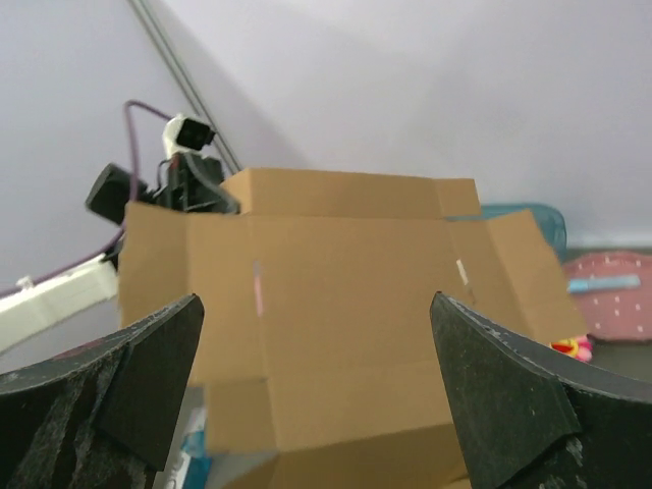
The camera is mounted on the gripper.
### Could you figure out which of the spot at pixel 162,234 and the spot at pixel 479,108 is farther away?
the spot at pixel 479,108

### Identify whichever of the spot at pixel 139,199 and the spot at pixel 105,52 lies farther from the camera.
the spot at pixel 105,52

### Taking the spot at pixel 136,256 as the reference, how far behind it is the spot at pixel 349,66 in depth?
~46.8 centimetres

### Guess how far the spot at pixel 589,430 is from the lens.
~6.3 centimetres

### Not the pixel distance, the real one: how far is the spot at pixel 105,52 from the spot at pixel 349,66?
~56.2 centimetres

